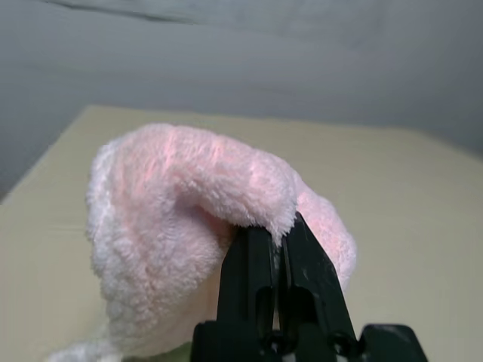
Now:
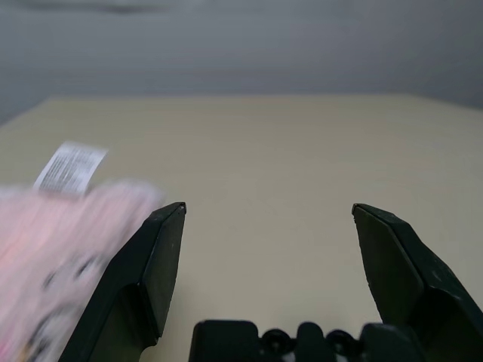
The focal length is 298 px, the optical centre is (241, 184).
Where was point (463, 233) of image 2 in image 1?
[468, 306]
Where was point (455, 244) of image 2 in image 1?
[463, 318]
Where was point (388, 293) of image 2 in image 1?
on the gripper
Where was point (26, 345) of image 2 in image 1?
out of view
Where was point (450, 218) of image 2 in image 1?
[456, 289]
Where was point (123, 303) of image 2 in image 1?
on the gripper
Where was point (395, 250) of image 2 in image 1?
on the gripper
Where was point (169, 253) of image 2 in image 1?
on the gripper
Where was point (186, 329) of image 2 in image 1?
out of view
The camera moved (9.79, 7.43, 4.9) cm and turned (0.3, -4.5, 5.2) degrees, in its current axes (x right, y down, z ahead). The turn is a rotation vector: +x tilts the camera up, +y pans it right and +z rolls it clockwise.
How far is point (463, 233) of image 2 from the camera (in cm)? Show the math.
Match in image 1: (468, 306)
Lens distortion: small
Without the rotation = (468, 306) rotated by (-0.3, 4.5, -5.2) degrees = (519, 293)
Parallax in y = 293 - 233 = 60 px
Pixels from centre = 293 - 184 = 109 px
Depth = (focal length * move down - pixels from centre * move ahead) / parallax = (298 * 7.43 - 109 * 4.9) / 60 = (2214.14 - 534.1) / 60 = 1680.04 / 60 = 28.0 cm
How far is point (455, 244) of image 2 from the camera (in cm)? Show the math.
Match in image 1: (463, 318)
Lens distortion: small
Without the rotation = (463, 318) rotated by (-0.3, 4.5, -5.2) degrees = (515, 306)
Parallax in y = 306 - 244 = 62 px
Pixels from centre = 306 - 184 = 122 px
Depth = (focal length * move down - pixels from centre * move ahead) / parallax = (298 * 7.43 - 122 * 4.9) / 62 = (2214.14 - 597.8) / 62 = 1616.34 / 62 = 26.1 cm
